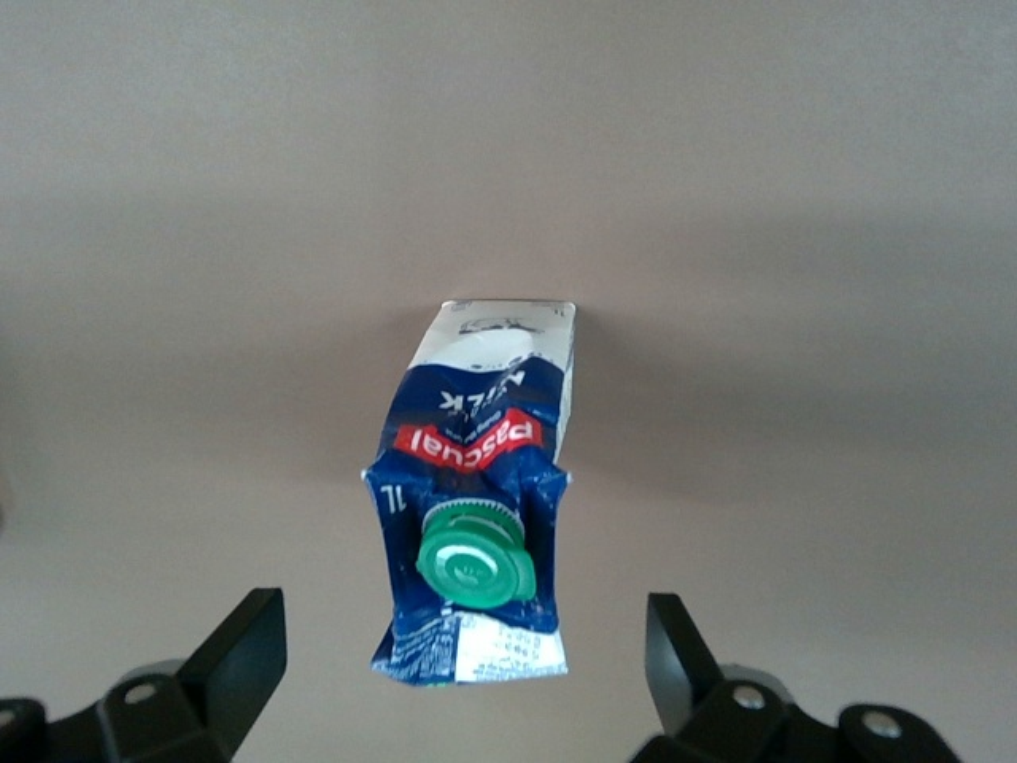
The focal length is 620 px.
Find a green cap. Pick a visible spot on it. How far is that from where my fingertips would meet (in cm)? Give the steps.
Where the fingertips would meet: pixel (472, 607), depth ≈ 16.4 cm
Green cap: pixel (474, 560), depth ≈ 17.0 cm
Ahead = object depth − fingertip depth = 17.0 − 16.4 = 0.6 cm
Right of the fingertips ≈ 0.0 cm
Down from the fingertips ≈ -1.1 cm
Straight-line distance = √(ahead² + right² + down²) = √(0.6² + 0.0² + (-1.1)²) = 1.3 cm
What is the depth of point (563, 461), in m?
0.379
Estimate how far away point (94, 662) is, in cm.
48.6
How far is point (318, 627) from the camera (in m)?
0.451
